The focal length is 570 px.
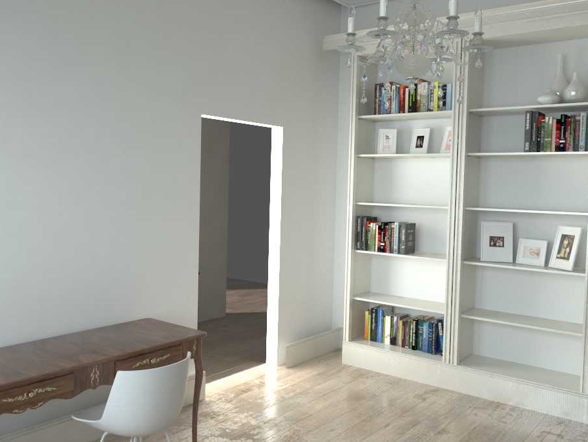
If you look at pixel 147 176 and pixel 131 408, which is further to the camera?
pixel 147 176

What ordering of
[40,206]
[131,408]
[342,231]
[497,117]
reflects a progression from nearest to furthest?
[131,408]
[40,206]
[497,117]
[342,231]

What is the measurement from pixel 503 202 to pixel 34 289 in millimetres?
3347

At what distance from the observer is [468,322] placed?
14.9 feet

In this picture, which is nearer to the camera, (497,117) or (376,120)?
(497,117)

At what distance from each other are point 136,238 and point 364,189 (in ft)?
7.11

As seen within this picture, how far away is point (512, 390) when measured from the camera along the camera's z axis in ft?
13.4

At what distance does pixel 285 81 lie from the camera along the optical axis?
186 inches

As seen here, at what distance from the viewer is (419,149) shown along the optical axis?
4.73 metres

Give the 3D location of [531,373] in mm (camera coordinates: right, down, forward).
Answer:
(1733, 1112, 4164)

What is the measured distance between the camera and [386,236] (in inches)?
188

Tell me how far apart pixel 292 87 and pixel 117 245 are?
6.82ft

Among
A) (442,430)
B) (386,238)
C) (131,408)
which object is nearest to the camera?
(131,408)

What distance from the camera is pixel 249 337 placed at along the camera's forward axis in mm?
5742

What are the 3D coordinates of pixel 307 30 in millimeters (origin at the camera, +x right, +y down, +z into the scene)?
(115, -1644, 4911)

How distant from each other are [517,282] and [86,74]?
3.38 metres

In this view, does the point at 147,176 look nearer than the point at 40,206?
No

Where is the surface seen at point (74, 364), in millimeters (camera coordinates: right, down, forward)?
(-1020, 664, 2701)

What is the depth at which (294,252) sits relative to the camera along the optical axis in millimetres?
4949

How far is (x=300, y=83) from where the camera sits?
16.0 ft

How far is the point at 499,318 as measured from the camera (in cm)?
424

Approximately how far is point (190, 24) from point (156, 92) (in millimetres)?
576

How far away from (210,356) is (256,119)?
212 centimetres
